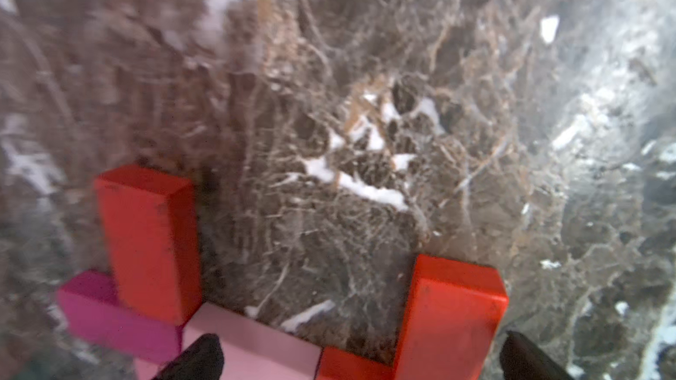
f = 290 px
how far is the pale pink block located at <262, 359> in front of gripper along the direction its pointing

1.7 centimeters

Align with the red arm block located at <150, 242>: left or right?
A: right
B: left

B

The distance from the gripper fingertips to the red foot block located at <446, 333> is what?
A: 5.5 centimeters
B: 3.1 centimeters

B

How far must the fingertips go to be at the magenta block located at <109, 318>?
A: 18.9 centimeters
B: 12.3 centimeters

B

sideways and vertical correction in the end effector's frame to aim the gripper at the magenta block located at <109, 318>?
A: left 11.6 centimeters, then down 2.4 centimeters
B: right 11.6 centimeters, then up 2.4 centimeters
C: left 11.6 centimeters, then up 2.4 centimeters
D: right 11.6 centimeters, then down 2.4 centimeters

A

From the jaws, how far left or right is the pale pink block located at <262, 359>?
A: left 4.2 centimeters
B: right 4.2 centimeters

A

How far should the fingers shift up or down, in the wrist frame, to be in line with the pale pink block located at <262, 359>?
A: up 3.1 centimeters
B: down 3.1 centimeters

B

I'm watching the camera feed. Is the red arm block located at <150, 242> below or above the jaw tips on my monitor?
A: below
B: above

B

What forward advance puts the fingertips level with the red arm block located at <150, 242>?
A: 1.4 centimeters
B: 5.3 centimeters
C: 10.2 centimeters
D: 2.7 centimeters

D

